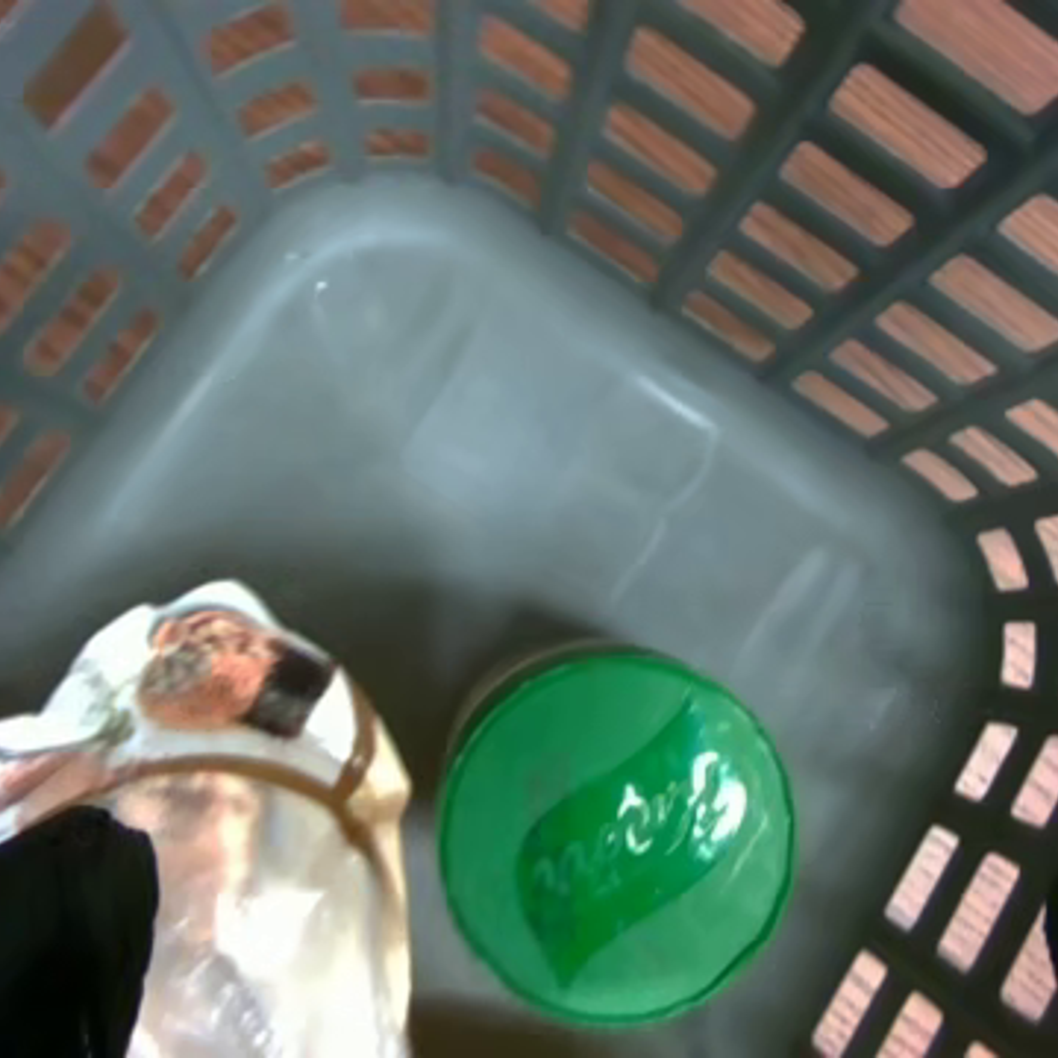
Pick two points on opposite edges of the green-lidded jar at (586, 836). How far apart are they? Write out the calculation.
Actual span ~ 6.4 cm
Opposite edges: (439, 836), (794, 836)
Span in the image = 794 - 439 = 355 px
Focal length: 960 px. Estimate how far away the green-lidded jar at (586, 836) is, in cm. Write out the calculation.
Distance from the camera = focal length * actual span / span in the image = 960 * 6.4 / 355 = 17.3 cm
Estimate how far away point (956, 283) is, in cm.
17.8
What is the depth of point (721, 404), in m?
0.263
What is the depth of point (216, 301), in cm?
24.1
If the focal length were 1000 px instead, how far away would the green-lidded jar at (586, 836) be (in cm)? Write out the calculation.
Distance from the camera = focal length * actual span / span in the image = 1000 * 6.4 / 355 = 18.0 cm
